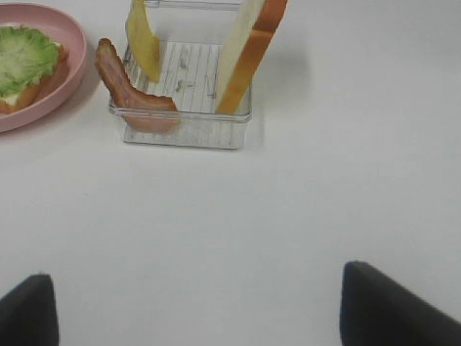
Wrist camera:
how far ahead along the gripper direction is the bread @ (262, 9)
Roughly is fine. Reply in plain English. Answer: 337 mm forward.
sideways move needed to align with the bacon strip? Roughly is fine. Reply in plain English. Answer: For the bacon strip: 53 mm to the left.
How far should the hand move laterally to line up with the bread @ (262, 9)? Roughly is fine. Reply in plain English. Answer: 67 mm to the right or so.
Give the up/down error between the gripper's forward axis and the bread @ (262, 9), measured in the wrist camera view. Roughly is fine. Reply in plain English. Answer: A correction of 55 mm up.
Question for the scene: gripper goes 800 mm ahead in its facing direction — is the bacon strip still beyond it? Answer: no
